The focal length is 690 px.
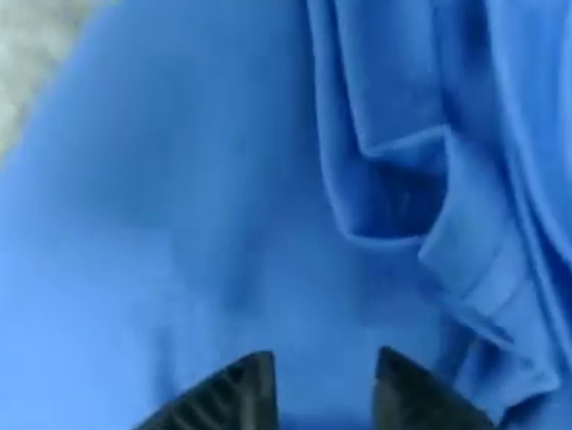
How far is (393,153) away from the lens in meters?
0.13

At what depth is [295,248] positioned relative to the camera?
0.14 m

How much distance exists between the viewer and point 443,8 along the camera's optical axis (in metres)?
0.13

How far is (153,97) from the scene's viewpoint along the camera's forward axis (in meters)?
0.14

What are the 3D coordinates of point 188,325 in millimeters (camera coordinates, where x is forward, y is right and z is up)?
(150, -21, -24)

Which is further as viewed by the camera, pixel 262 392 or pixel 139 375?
pixel 139 375

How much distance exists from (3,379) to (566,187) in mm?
126

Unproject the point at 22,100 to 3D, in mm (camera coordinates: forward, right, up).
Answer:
(144, -53, 23)

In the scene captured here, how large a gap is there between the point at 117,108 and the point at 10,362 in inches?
2.47

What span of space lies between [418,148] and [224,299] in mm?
52

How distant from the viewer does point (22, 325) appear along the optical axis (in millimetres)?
154

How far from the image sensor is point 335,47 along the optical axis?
5.23 inches

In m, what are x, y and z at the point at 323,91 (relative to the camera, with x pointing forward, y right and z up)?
(0.134, 0.007, 0.023)

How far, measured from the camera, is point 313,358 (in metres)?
0.15

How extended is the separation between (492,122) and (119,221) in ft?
0.25

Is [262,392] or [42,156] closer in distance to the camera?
[262,392]

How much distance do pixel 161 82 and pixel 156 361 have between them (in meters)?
0.06

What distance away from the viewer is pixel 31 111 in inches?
5.66

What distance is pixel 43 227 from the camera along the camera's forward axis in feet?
0.49
